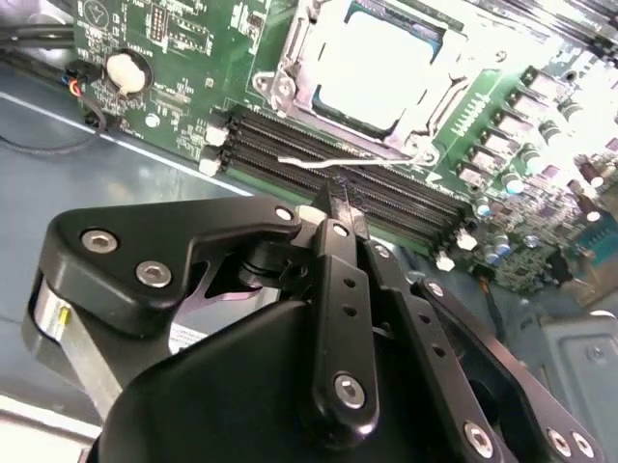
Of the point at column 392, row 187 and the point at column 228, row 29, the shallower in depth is the point at column 228, row 29.
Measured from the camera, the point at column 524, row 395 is 8.5 cm away.
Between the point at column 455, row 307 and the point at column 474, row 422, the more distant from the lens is the point at column 455, row 307.
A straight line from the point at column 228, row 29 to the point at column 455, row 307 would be 15.5 cm long.
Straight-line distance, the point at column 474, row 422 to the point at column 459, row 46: 14.9 cm.
